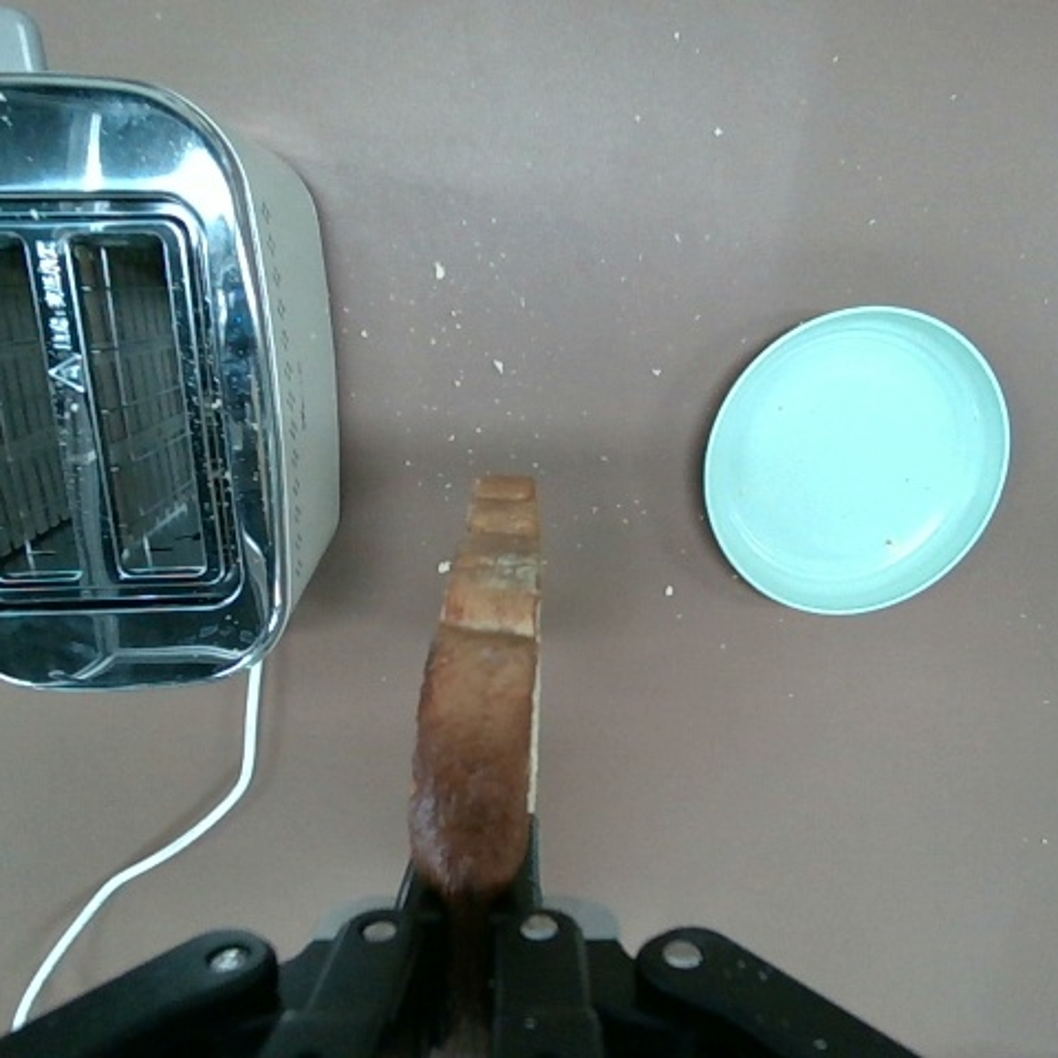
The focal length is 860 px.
1. To tow the pale green plate at 856,461 further from the centre of the photo, which side of it should the rope be tied to, left or right?
Right.
2. If the robot turned its wrist camera as little as possible so that the toaster at 285,331 just slipped out of view, would it turn right or left?
Right.
